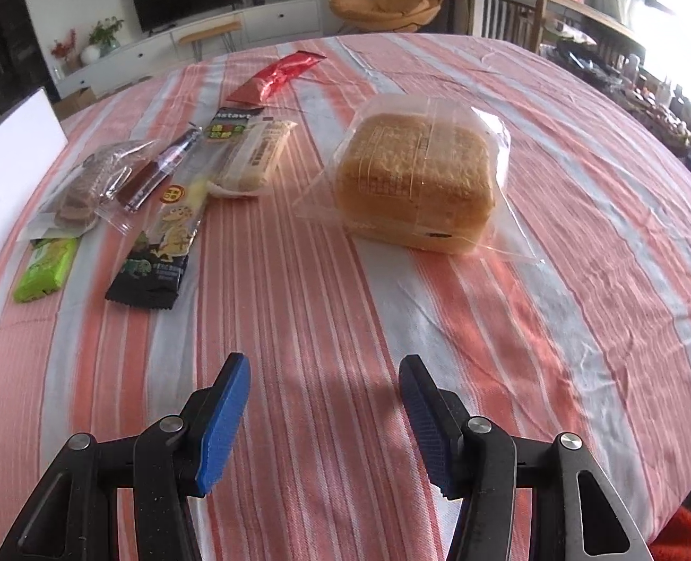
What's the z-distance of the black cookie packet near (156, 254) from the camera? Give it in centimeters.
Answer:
about 15.4 cm
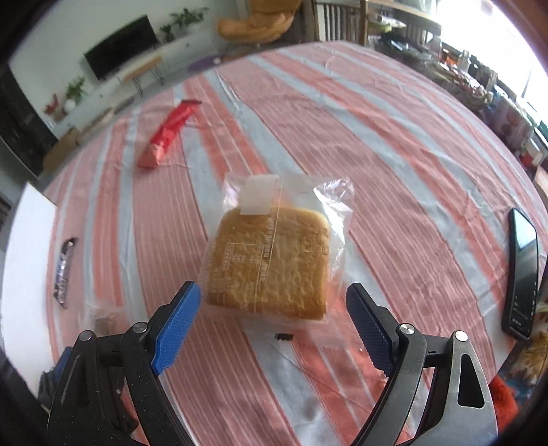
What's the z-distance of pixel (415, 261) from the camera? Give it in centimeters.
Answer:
about 14.4 cm
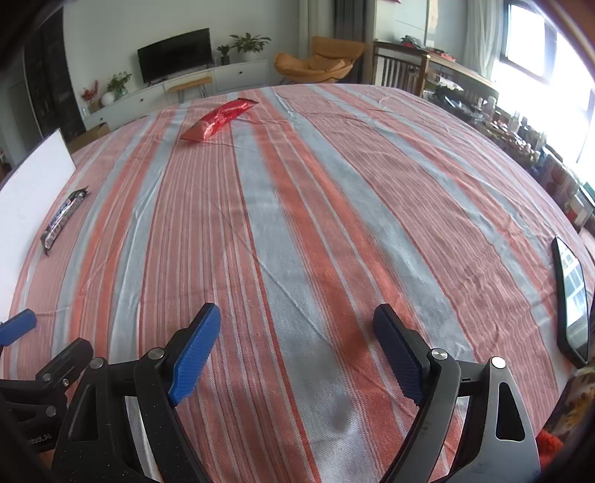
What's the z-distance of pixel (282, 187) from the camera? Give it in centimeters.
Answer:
about 18.8 cm
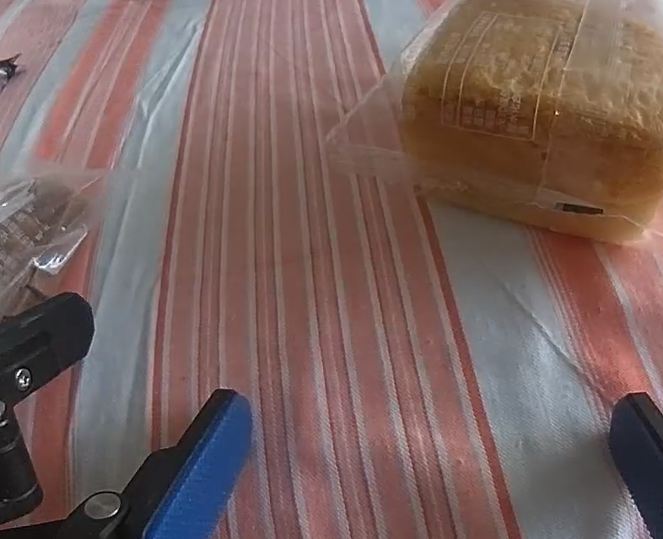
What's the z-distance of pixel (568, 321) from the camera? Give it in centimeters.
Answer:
about 12.3 cm
